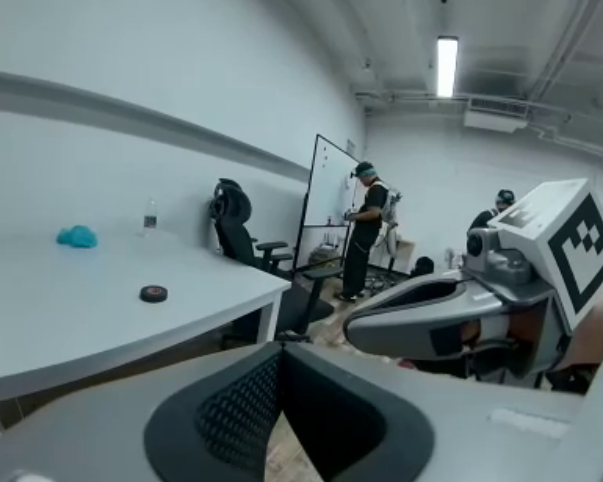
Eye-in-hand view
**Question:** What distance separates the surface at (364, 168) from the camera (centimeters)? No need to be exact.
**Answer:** ~268 centimeters

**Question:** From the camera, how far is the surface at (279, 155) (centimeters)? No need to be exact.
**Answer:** ~224 centimeters

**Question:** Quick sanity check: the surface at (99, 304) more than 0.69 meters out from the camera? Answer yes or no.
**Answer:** no

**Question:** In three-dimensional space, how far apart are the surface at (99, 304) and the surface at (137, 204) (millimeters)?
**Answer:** ~1052 millimeters

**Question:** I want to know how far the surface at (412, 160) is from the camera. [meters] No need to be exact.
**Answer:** ~4.12 meters

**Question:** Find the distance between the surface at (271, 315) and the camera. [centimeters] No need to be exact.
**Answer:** ~89 centimeters

